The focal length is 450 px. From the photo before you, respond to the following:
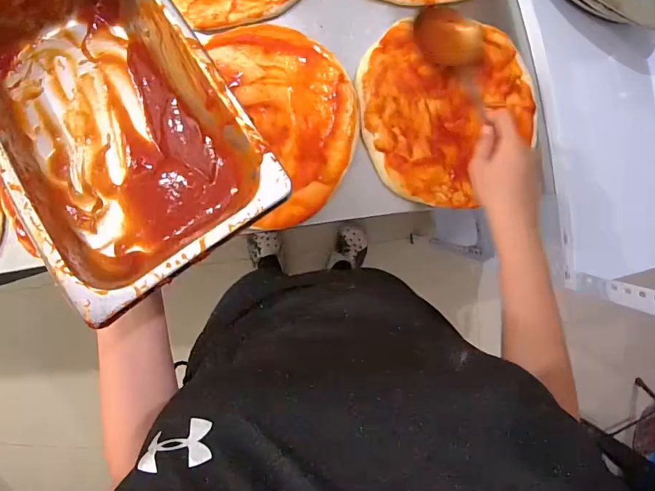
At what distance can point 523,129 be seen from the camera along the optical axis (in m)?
0.508

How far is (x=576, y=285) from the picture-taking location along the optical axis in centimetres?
51.6

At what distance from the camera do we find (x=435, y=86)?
49.8 centimetres

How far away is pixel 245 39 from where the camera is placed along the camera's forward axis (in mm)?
468

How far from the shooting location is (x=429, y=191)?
50.6cm

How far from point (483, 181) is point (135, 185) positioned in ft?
0.959

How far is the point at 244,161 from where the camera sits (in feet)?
0.945

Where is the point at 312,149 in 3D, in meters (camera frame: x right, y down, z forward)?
(-0.017, -0.107, 0.488)

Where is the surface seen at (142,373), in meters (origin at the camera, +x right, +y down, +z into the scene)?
(-0.145, 0.100, 0.317)

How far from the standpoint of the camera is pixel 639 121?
0.505 m

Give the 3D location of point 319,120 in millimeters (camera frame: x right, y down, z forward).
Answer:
(-10, -141, 488)

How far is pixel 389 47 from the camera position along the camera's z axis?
484 mm

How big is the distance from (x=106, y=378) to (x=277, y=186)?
20.8 centimetres

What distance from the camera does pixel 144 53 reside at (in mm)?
304
